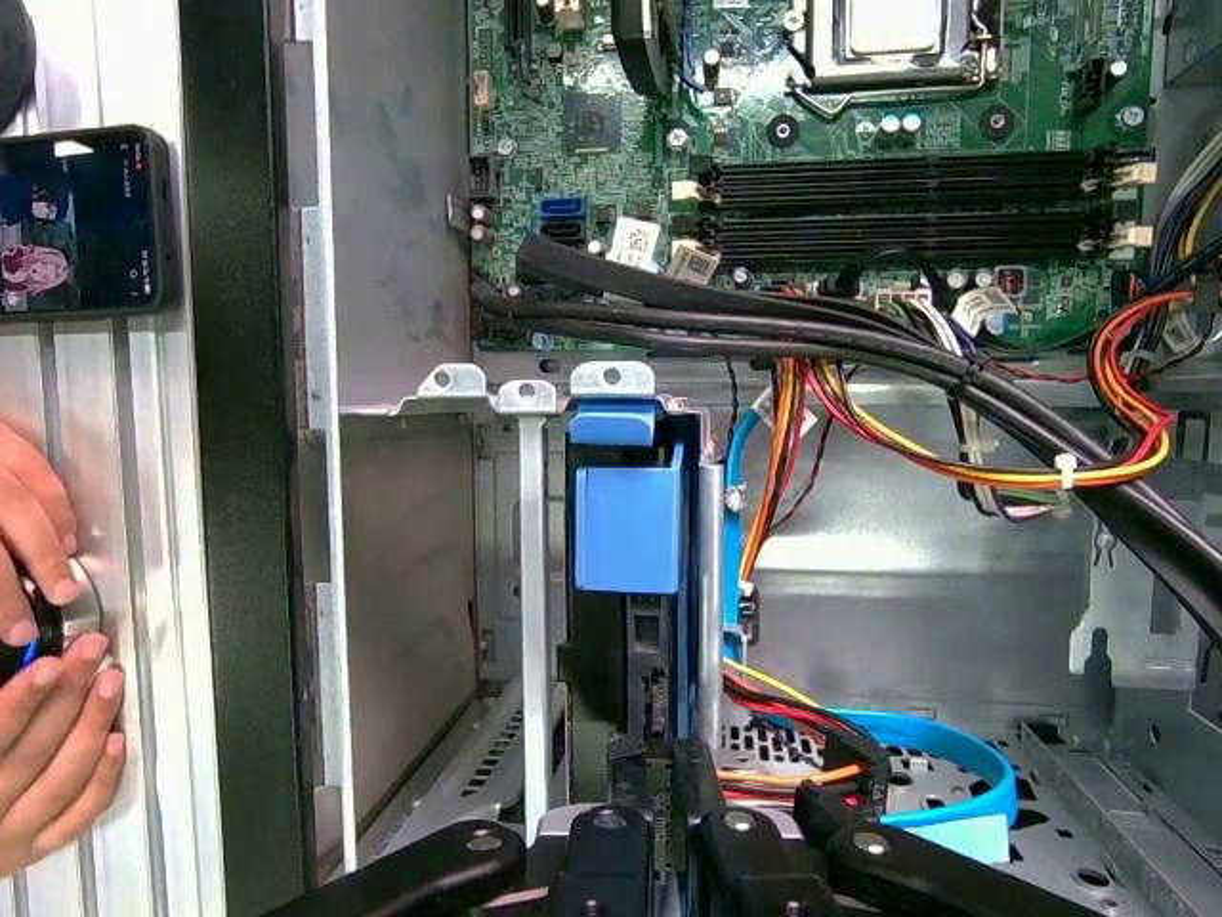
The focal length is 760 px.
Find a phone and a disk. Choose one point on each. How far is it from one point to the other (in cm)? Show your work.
Phone: pixel (86, 220), depth ≈ 33.1 cm
Disk: pixel (627, 518), depth ≈ 15.7 cm
Offset in the image plane ≈ 26.5 cm
Depth offset = 33.1 - 15.7 = 17.4 cm
Straight-line distance = √(offset in the image plane² + depth offset²) = √(26.5² + 17.4²) = 31.7 cm
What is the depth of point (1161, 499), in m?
0.193
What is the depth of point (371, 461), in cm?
22.2
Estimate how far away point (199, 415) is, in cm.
15.1
